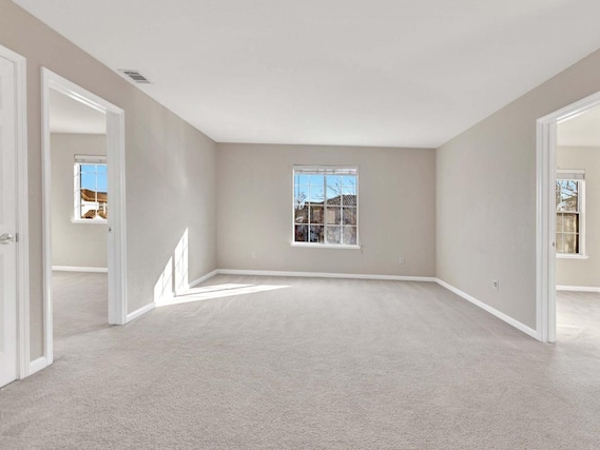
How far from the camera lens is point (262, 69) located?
10.6ft

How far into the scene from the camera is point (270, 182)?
22.4ft

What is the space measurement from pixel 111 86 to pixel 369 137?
3.90 m

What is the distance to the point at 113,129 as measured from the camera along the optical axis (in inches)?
142

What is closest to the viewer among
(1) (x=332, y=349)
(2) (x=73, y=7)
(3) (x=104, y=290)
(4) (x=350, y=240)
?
(2) (x=73, y=7)

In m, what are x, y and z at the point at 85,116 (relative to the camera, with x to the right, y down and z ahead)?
(-3.45, -1.75, 5.66)

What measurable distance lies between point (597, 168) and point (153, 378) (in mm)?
7428

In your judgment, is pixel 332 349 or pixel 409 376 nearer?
pixel 409 376

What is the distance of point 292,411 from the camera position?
6.75 feet

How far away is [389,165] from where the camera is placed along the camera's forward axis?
21.8 ft

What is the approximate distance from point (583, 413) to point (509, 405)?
15.9 inches

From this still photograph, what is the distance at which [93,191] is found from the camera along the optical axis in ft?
23.8

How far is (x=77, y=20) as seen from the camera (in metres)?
2.56

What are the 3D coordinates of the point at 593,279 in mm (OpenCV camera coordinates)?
(5093, 952, 5859)

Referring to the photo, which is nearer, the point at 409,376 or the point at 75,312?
the point at 409,376

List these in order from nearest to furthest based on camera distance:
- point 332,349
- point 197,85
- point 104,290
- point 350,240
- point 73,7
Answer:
point 73,7 < point 332,349 < point 197,85 < point 104,290 < point 350,240

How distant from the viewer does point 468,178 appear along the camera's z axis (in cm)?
509

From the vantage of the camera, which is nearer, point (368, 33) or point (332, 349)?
point (368, 33)

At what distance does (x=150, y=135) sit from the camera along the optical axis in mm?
4245

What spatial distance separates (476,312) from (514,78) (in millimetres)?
2739

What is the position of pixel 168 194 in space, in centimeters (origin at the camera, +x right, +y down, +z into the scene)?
(-180, -42, 477)

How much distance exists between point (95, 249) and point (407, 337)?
638cm

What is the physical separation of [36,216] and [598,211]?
7.88m
